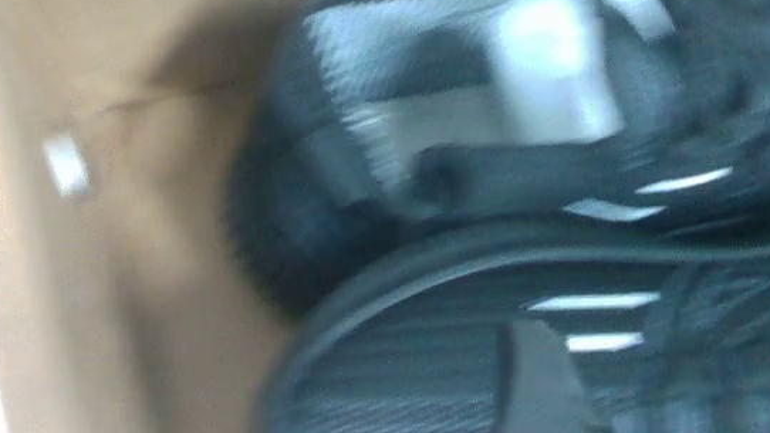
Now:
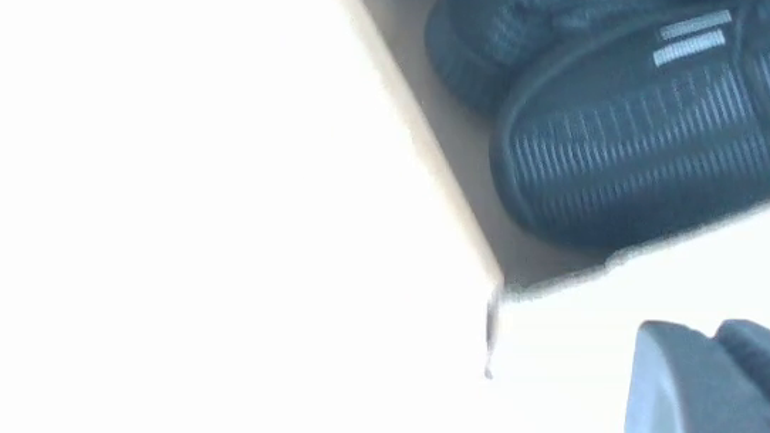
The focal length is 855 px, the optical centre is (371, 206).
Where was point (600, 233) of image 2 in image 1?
out of view
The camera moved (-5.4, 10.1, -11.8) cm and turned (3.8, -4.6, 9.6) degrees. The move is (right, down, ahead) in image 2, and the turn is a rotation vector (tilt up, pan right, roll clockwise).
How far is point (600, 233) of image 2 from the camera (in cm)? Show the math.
In image 1: out of view, so can't triangulate
Depth by eye ~ 34.7 cm
